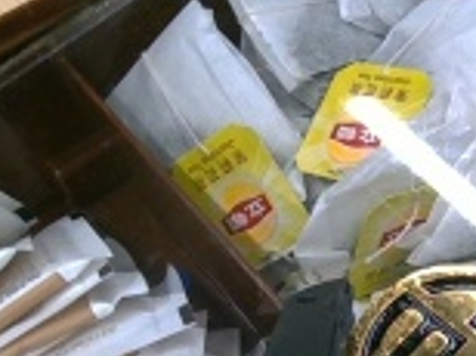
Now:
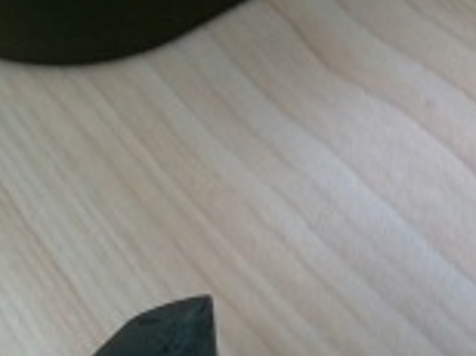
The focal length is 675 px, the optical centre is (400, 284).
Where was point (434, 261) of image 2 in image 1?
out of view
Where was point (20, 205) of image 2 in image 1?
out of view
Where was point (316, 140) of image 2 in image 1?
out of view
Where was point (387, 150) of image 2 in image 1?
out of view
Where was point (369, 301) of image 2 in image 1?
out of view
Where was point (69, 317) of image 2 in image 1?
out of view
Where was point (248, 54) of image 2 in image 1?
out of view
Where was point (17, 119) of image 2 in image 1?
out of view
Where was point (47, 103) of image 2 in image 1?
out of view
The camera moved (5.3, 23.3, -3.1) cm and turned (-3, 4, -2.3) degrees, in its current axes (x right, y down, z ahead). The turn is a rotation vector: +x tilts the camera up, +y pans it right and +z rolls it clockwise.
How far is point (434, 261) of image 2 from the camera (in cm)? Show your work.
In image 1: out of view, so can't triangulate
Depth ≈ 13.5 cm
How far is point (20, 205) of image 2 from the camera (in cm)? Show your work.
In image 1: out of view, so can't triangulate
Depth ≈ 12.9 cm
